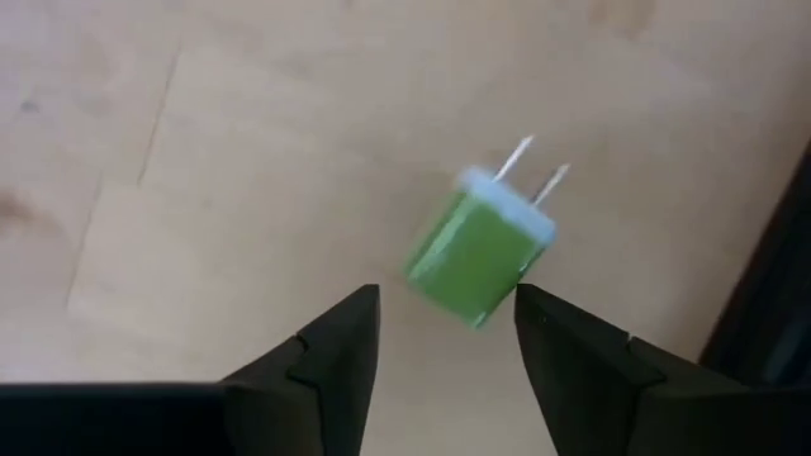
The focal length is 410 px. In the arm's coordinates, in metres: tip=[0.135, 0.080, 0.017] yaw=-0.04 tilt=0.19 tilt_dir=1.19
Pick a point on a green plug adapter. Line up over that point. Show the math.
Green plug adapter: at (479, 248)
Going straight down, the gripper lands at: (445, 296)
Error right in the picture ≈ 0.009 m
Error up in the picture ≈ 0.013 m
Picture right, in the arm's axes = (cos(yaw), sin(yaw)) = (cos(-0.04), sin(-0.04)) = (0.999, -0.040)
Picture up, in the arm's axes = (-sin(yaw), cos(yaw)) = (0.040, 0.999)
Move = error right · picture right + error up · picture up = 0.009 · (0.999, -0.040) + 0.013 · (0.040, 0.999) = (0.010, 0.013) m
Target = tip + move = (0.135, 0.080) + (0.010, 0.013) = (0.145, 0.093) m
Length of the move = √(0.010² + 0.013²) = 0.016 m
Lined up before moving (within 0.02 m)? 0.016 < 0.02, so yes
